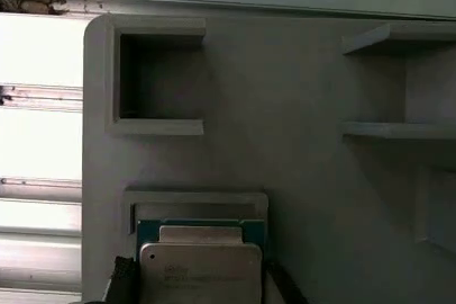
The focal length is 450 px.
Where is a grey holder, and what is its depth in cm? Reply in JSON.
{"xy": [435, 61], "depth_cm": 16.4}
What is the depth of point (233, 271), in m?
0.15
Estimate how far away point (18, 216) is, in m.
0.19
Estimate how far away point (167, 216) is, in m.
0.17
